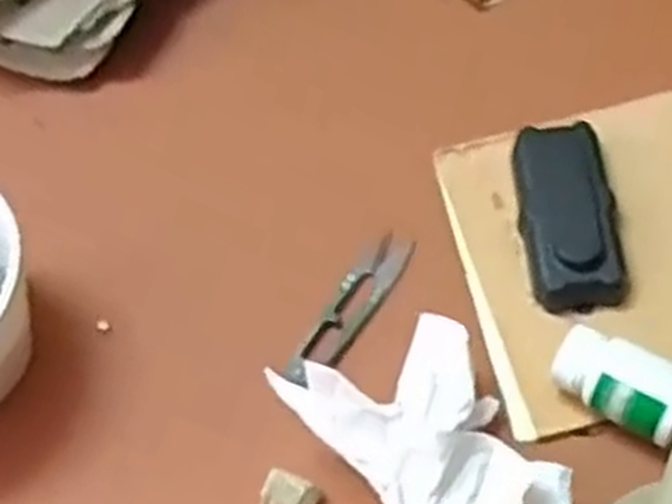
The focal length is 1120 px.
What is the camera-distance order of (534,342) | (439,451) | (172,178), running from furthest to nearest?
(172,178) > (534,342) > (439,451)

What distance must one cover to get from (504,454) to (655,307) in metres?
0.14

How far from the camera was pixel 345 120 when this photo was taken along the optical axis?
2.188 feet

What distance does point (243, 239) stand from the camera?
0.63 meters

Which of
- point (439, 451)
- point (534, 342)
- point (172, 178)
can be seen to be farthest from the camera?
point (172, 178)

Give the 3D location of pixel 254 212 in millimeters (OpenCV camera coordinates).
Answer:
(-44, -21, 639)

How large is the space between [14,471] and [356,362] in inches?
6.93

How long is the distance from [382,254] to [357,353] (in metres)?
0.06

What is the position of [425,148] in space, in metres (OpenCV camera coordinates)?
(0.052, -0.059, 0.650)

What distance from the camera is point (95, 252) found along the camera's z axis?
62.2 centimetres

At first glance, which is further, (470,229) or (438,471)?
(470,229)

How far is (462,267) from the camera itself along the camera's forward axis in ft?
2.00

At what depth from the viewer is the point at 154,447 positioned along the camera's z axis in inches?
22.32

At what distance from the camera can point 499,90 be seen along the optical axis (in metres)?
0.67

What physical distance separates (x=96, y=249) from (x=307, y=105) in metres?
0.15

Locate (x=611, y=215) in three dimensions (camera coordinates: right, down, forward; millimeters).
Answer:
(148, -20, 596)

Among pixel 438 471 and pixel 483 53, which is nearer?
pixel 438 471

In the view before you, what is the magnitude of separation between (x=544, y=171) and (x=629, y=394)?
5.80 inches

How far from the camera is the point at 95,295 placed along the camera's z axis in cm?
61.0

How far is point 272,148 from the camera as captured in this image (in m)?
0.66

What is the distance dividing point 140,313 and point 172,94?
14.8 centimetres

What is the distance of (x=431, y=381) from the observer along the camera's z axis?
0.54 metres

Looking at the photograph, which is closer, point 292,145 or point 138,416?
point 138,416
